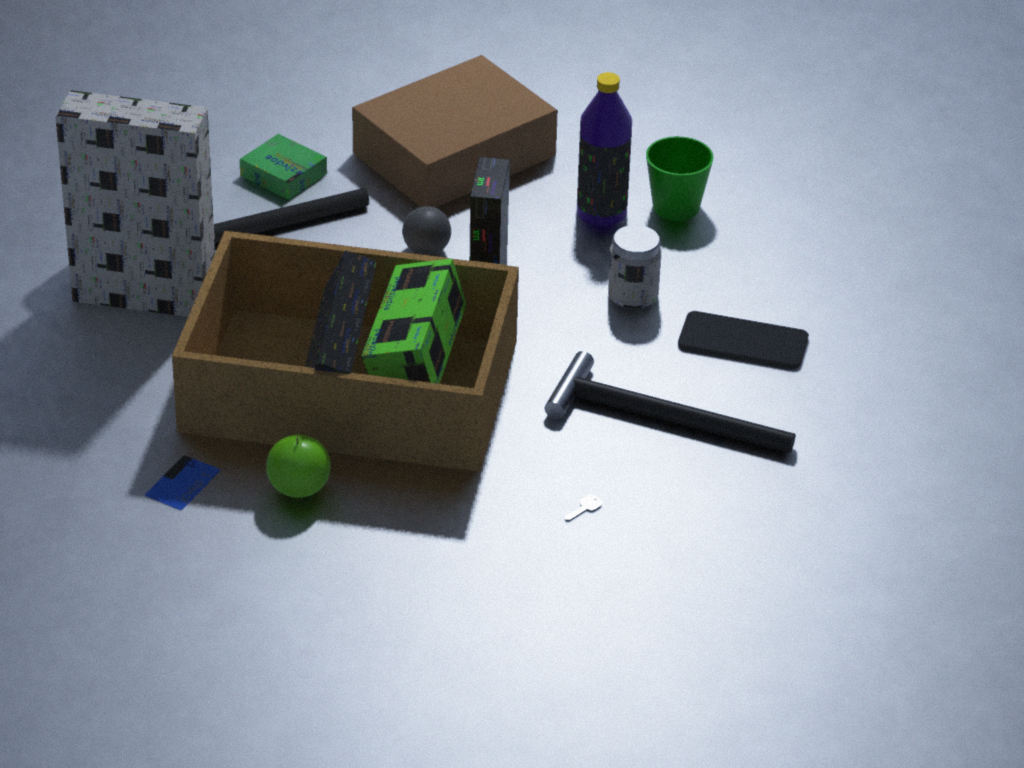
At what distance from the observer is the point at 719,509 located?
353.3cm

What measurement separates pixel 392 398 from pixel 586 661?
42.4 cm

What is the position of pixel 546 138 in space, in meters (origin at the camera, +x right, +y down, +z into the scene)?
(0.048, -0.339, 4.066)

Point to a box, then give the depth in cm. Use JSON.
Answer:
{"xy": [341, 315], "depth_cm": 356.6}

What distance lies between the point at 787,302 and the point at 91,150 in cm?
92.2

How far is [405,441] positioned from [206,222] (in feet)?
1.351

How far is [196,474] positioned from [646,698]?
0.646m

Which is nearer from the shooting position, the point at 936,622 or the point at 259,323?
the point at 936,622

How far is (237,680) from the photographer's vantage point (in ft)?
10.804

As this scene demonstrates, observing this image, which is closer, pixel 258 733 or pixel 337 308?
pixel 258 733

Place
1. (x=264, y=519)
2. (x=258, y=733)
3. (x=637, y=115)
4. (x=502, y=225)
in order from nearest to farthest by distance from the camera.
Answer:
1. (x=258, y=733)
2. (x=264, y=519)
3. (x=502, y=225)
4. (x=637, y=115)

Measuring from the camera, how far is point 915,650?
335.3 cm

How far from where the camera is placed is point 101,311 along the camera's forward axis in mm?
3806

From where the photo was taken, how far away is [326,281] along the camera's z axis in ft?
12.315

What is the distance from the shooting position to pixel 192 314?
3610mm

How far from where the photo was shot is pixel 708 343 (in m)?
3.768

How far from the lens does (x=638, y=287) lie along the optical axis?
3.804 m

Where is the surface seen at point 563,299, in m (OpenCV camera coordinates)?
(0.067, -0.110, 3.846)
